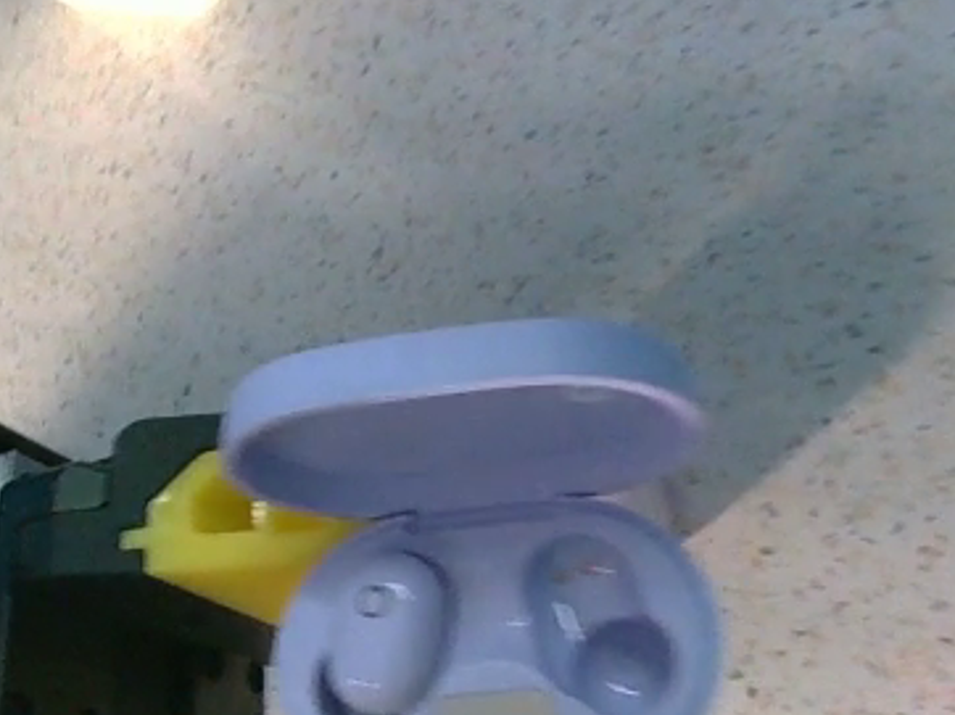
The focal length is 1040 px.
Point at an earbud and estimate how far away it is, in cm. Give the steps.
Location: (391, 626)
Endpoints: (335, 623), (438, 656)
Apparent size = sqrt((438 - 335)^2 + (656 - 623)^2) = 108 px
Physical size ≈ 1.4 cm
Depth = focal length * physical size / apparent size = 1040 * 1.4 / 108 = 13.5 cm
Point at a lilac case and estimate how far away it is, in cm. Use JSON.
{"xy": [478, 436], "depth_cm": 12.7}
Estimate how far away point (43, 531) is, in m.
0.15
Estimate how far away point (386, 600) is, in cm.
13.3
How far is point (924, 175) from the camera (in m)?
0.27
